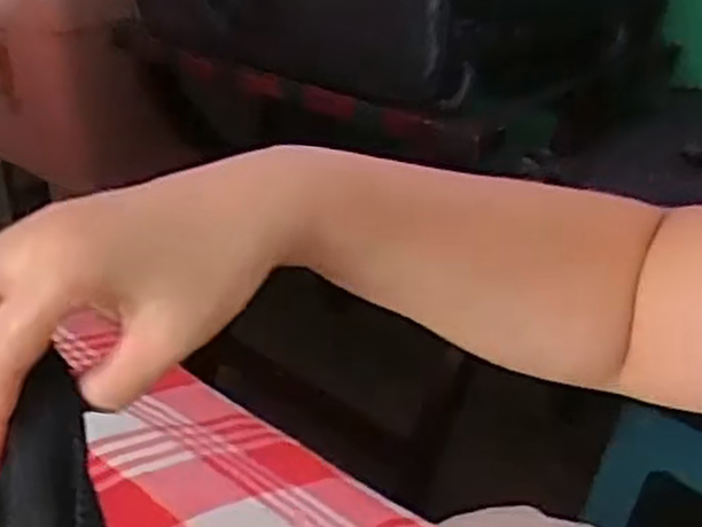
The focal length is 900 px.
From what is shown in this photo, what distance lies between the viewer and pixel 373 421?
3.730 feet

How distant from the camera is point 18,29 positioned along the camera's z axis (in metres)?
1.289

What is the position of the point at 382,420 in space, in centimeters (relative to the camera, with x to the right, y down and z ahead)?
(3.9, 19.8, 115.2)

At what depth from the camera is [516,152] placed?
84.7cm

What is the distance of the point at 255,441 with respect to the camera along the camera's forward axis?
63.5 centimetres

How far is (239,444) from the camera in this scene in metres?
0.623

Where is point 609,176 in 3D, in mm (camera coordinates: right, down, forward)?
(227, -77, 794)

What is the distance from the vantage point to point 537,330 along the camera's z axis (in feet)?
1.369

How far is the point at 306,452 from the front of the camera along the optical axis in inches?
25.18

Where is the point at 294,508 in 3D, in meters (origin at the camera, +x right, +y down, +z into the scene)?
(-0.035, 0.148, 0.554)

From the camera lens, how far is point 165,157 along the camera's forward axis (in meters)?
1.207

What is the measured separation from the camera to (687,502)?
0.953 meters
